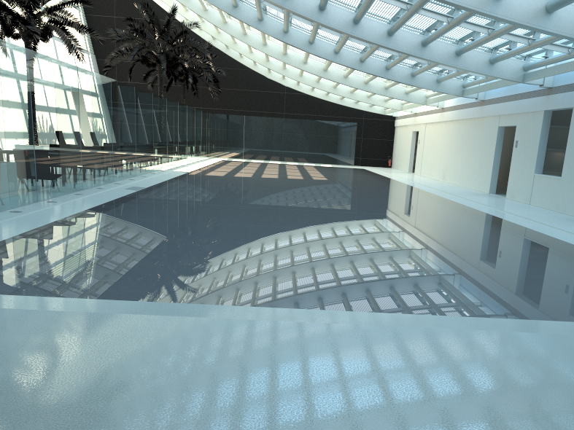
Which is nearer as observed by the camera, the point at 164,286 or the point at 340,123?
the point at 164,286

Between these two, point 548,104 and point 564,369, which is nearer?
point 564,369

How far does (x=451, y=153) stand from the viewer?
28403 millimetres

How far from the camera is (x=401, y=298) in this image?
629 cm

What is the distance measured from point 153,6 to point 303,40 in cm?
2107

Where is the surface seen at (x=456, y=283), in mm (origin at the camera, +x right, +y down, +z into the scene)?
(1929, 771, 7145)

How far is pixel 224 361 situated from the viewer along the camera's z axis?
4.07 m

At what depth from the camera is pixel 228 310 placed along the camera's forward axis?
5471 millimetres

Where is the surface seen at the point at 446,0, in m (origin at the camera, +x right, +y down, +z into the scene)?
(2.82, -3.71, 11.97)

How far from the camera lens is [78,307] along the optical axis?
5266 millimetres

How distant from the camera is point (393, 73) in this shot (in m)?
24.1

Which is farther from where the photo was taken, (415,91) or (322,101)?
(322,101)

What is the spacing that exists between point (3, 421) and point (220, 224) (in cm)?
807

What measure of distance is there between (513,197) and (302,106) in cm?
2419

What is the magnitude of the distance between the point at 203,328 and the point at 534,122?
660 inches

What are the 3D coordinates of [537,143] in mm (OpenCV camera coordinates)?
(7215, -2013, 18729)

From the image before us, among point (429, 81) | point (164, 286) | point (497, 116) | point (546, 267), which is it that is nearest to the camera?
point (164, 286)

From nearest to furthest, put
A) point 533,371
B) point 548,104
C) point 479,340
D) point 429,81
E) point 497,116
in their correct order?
point 533,371 → point 479,340 → point 548,104 → point 497,116 → point 429,81

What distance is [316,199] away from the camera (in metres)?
17.0

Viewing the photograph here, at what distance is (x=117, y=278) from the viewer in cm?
653

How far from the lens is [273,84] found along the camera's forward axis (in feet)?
140

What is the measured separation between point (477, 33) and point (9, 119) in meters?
11.1

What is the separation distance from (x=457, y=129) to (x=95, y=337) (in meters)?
25.2
